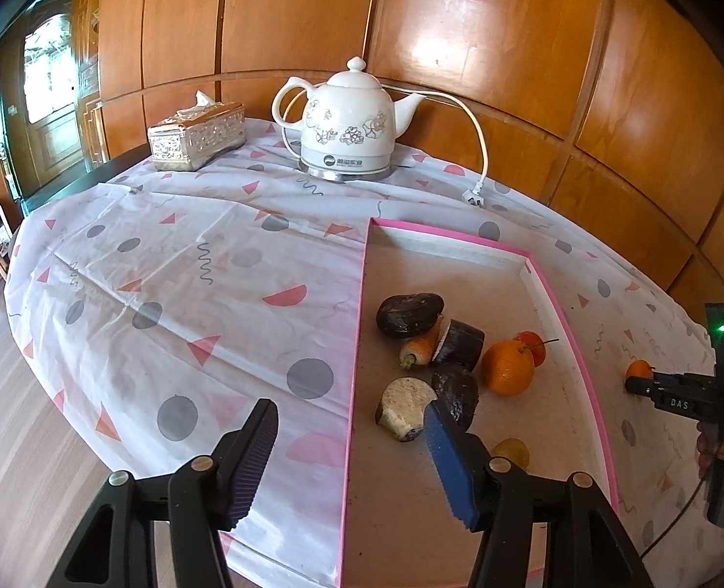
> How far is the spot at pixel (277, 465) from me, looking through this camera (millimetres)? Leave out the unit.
145
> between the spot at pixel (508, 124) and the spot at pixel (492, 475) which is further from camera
spot at pixel (508, 124)
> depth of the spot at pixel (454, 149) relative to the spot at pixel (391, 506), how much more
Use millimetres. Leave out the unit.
354
